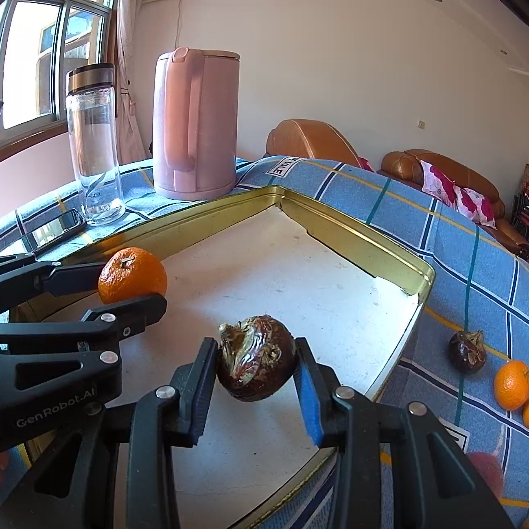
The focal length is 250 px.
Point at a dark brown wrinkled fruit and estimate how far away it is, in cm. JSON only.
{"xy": [257, 360], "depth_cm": 9.5}
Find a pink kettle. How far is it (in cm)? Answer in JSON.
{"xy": [196, 83], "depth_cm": 21.9}
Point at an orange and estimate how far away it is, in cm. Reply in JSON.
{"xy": [132, 272], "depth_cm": 13.2}
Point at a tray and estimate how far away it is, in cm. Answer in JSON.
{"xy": [234, 471], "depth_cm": 9.8}
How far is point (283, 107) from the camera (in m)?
1.885
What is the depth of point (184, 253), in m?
0.227
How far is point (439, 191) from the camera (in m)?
1.628
